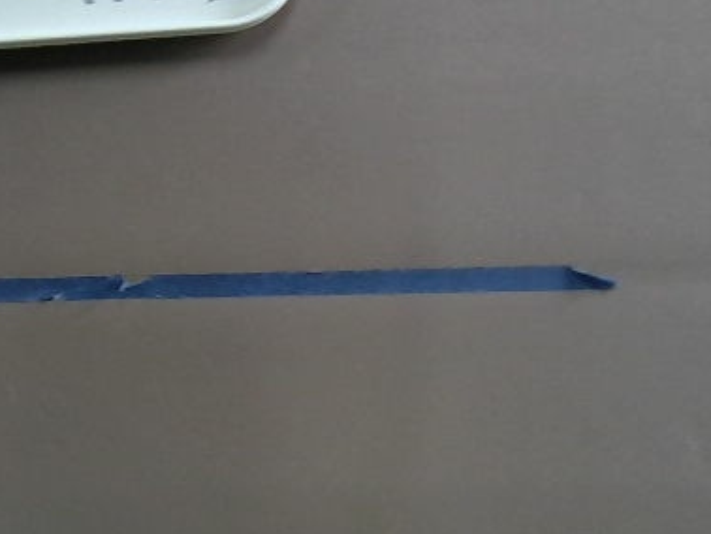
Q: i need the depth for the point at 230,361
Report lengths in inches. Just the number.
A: 13.6
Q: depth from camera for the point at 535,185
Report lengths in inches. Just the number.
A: 14.1
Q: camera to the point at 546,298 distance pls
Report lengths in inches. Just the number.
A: 13.9
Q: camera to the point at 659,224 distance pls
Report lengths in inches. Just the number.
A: 14.1
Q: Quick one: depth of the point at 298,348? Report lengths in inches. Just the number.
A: 13.7
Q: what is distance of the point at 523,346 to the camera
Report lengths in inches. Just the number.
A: 13.8
